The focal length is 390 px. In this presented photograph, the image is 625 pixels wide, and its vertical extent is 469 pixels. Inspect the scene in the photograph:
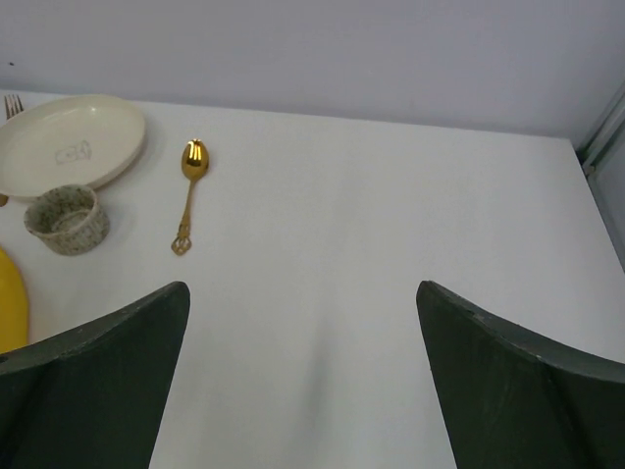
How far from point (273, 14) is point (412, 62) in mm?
178

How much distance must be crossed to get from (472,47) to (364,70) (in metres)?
0.129

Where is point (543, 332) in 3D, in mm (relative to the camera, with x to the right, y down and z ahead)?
(214, 90, 352)

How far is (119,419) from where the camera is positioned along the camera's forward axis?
0.094m

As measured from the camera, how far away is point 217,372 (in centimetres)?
32.7

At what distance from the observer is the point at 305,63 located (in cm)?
49.7

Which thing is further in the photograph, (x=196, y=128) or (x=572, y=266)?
(x=196, y=128)

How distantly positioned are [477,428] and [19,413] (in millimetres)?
100

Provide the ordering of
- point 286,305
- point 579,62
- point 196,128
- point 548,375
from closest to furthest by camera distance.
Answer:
1. point 548,375
2. point 286,305
3. point 579,62
4. point 196,128

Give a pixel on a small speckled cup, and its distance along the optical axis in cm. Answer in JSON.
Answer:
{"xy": [64, 219], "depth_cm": 42.7}

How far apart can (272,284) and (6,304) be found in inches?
10.09

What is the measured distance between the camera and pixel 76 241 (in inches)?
15.31

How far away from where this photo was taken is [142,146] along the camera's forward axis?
51.1cm

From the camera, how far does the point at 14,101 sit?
57.0 cm

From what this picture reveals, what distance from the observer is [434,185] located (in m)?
0.468

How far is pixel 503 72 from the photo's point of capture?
465 millimetres

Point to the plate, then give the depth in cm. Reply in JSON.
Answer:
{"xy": [68, 140], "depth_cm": 51.8}

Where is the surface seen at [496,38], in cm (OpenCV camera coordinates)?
(21.1, -22.4, 43.7)

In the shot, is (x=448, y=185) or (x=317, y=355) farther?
(x=448, y=185)
